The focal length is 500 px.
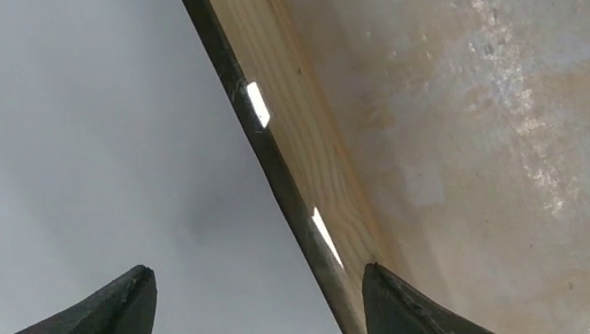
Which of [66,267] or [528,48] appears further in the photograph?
[66,267]

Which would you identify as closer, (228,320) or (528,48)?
(528,48)

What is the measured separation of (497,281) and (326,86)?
0.086 meters

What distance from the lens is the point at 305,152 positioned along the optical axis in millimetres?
160

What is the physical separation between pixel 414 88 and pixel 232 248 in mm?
82

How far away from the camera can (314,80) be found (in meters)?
0.155

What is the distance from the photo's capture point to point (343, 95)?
156mm

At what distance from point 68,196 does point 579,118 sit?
17.1 cm

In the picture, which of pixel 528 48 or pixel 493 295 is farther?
pixel 493 295

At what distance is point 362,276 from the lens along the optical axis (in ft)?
0.565

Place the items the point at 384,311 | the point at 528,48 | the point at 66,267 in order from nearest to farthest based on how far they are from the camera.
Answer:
the point at 384,311 < the point at 528,48 < the point at 66,267

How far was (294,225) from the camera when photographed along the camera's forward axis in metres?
0.170

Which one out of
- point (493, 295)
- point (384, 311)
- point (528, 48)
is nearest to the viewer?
point (384, 311)

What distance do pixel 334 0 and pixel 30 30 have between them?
100 mm

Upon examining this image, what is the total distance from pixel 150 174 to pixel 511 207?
0.394ft

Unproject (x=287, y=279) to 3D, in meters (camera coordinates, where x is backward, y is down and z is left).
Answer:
(-0.178, 0.041, 0.003)

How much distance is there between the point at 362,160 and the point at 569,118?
6.1cm

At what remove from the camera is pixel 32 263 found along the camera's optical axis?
19.2 centimetres

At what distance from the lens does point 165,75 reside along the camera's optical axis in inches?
6.35

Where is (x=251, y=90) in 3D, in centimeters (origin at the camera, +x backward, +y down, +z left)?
(-15.7, -2.4, 1.4)

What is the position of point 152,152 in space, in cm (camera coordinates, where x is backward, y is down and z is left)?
(-17.0, -0.5, 4.9)

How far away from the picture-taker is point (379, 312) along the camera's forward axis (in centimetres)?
13.0

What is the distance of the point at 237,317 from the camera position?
0.611 ft
